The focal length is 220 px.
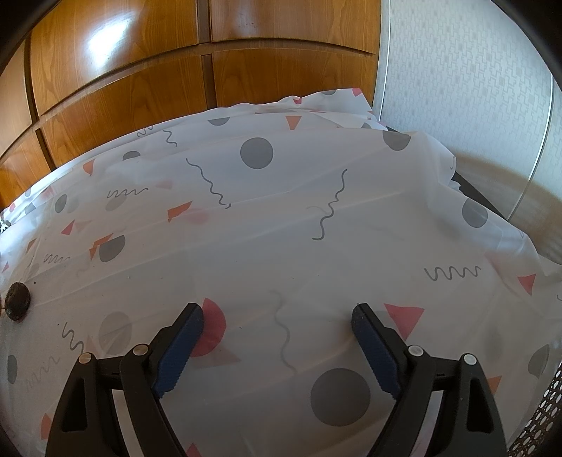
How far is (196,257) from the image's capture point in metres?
0.142

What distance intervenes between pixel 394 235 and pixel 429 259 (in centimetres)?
3.6

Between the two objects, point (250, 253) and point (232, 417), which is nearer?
point (232, 417)

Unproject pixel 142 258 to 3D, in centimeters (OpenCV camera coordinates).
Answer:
(-10.1, 1.0, 14.1)

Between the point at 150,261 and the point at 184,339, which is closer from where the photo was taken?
the point at 184,339

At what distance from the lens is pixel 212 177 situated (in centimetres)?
20.2

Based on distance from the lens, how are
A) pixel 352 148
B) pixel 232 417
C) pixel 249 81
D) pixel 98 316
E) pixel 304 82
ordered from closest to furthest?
pixel 232 417
pixel 98 316
pixel 352 148
pixel 249 81
pixel 304 82

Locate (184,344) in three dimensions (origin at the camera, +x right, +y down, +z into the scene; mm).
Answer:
(-41, 45, 85)

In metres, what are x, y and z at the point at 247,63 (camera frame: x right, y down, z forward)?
(-0.053, -0.335, 0.292)

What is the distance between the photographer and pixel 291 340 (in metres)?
0.105

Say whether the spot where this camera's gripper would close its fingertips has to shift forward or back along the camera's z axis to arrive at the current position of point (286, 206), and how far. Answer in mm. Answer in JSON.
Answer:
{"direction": "forward", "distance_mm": 43}

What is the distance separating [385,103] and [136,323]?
1.977 ft

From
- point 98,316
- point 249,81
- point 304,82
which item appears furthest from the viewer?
point 304,82

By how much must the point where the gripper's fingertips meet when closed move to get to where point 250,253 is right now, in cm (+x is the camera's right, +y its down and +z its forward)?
(-1.8, -3.1, 1.4)

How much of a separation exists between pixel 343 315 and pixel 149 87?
0.442 m

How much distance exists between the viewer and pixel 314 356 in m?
0.099

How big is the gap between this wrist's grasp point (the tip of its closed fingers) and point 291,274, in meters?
0.021

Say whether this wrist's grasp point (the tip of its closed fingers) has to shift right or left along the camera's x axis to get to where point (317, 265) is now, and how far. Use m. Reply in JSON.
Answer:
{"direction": "right", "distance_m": 0.025}

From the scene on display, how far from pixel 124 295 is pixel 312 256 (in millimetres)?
133

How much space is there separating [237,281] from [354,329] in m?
0.074

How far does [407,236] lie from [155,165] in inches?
10.56

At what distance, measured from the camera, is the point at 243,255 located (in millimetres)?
142

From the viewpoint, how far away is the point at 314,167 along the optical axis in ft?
0.609

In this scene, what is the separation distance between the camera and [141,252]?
0.474ft

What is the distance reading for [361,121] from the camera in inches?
11.19

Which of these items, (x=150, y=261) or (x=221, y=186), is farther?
(x=221, y=186)

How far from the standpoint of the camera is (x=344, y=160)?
17.9 centimetres
